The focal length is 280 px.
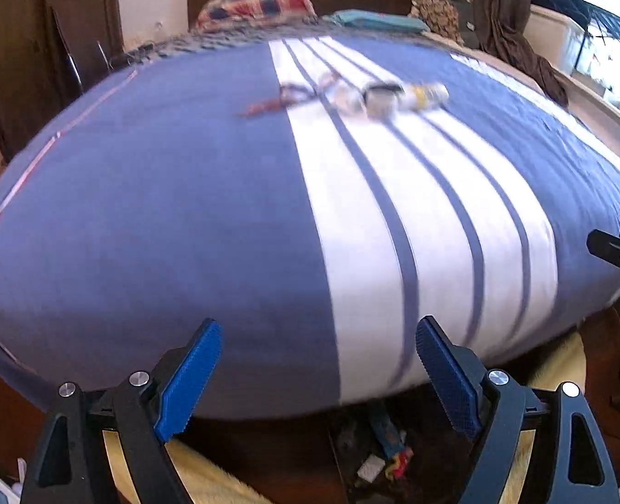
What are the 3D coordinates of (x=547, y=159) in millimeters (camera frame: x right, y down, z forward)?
(282, -110, 234)

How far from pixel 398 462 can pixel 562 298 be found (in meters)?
0.452

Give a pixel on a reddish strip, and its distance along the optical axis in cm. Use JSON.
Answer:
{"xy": [264, 106], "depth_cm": 29.1}

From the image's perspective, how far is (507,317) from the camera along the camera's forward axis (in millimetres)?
173

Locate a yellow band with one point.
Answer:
(420, 95)

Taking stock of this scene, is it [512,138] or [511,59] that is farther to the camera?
[511,59]

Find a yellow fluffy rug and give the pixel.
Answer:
[238,500]

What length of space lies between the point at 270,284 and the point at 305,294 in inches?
0.80

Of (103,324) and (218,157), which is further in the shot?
(218,157)

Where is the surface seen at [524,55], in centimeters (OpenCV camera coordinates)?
(102.6, -95.1, 80.3)

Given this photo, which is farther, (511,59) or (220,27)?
(220,27)

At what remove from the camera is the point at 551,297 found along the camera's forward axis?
0.175m

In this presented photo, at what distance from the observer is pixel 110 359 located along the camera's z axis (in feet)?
0.458

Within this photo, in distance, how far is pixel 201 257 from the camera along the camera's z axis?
159mm

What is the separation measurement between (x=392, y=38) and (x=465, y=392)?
1321mm

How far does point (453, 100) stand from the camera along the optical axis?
33.7 cm

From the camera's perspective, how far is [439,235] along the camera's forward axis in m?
0.165

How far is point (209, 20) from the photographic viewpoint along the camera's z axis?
40.83 inches

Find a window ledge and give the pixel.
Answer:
(617,113)

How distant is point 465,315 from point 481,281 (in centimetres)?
2.6

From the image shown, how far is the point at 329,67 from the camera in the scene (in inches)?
17.04
